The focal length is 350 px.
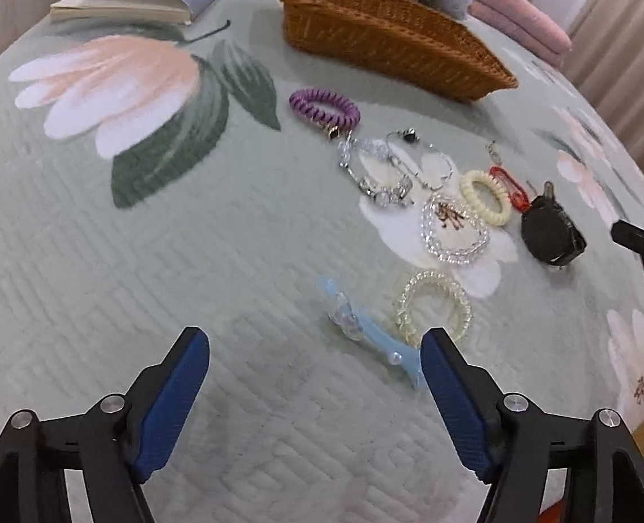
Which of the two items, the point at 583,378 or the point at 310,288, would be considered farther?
the point at 583,378

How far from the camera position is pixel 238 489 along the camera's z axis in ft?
0.373

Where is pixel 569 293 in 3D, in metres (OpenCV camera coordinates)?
(0.219, 0.032, 0.253)

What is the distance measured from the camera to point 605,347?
0.239 metres

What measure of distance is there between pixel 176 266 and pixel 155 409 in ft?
0.306

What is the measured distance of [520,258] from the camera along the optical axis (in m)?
0.250

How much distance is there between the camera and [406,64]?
320 mm

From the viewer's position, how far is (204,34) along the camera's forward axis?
0.273 meters

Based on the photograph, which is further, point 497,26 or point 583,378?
point 497,26

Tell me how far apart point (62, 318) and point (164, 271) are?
5.4 cm

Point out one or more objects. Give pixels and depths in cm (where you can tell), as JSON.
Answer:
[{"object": "blue hair clip", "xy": [364, 327], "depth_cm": 17.0}, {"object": "purple coil tie", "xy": [325, 108]}, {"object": "clear bead bracelet", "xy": [455, 228]}, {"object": "pale yellow coil tie", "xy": [432, 307]}, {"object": "wicker basket", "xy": [381, 22], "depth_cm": 26.4}, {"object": "cream coil tie", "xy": [486, 197]}]

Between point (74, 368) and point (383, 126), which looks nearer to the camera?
point (74, 368)

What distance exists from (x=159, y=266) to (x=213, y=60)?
0.200m

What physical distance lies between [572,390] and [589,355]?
1.99 inches

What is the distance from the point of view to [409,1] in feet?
1.255

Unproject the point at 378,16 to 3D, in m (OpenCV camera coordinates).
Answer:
(0.080, -0.336, 0.392)

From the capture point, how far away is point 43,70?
185 millimetres

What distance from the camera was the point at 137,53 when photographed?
227 millimetres
